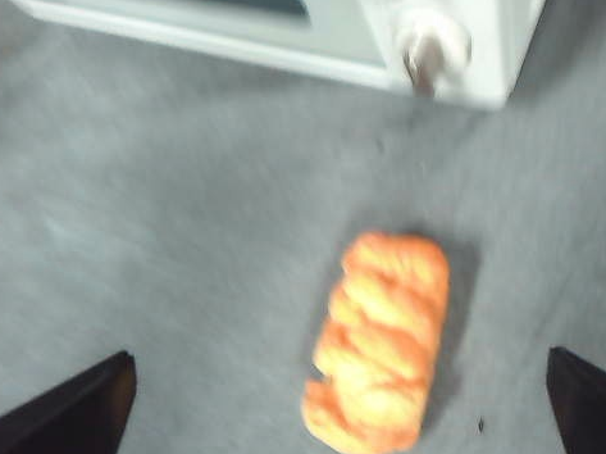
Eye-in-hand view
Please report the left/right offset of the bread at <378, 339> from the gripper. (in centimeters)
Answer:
1.7 centimeters to the right
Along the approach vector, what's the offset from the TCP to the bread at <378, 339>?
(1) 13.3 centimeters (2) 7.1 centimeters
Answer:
(1)
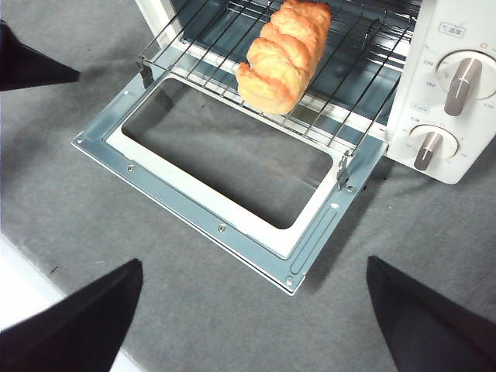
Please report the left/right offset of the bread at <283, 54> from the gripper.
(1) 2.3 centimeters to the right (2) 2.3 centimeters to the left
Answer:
(1)
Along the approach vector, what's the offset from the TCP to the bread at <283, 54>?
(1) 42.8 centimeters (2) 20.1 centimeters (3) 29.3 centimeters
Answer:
(2)
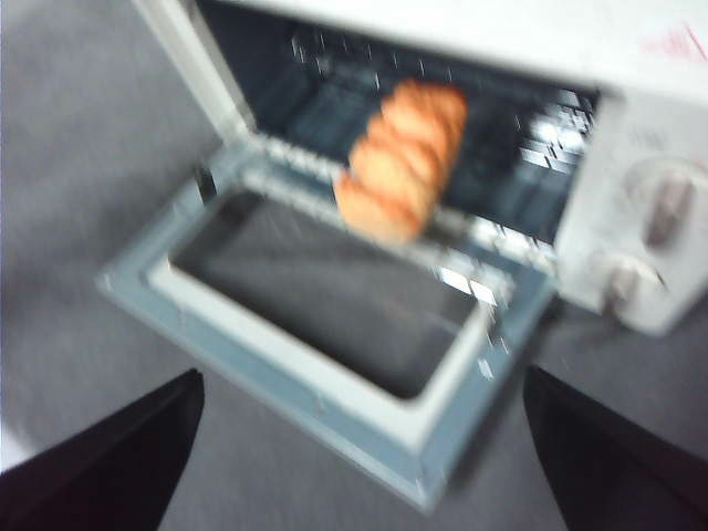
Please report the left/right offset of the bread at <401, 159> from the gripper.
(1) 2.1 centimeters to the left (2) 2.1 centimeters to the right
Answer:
(2)
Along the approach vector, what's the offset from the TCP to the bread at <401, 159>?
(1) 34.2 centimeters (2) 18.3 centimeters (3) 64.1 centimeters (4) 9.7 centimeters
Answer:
(2)
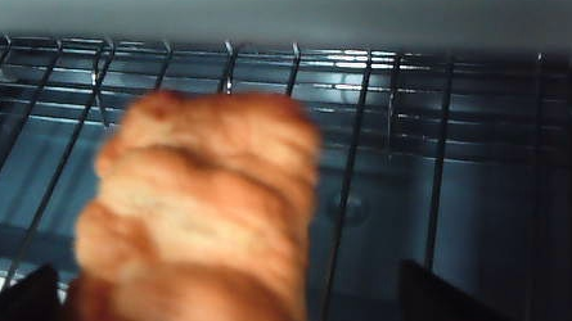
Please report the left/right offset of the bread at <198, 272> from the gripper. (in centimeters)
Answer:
0.7 centimeters to the left
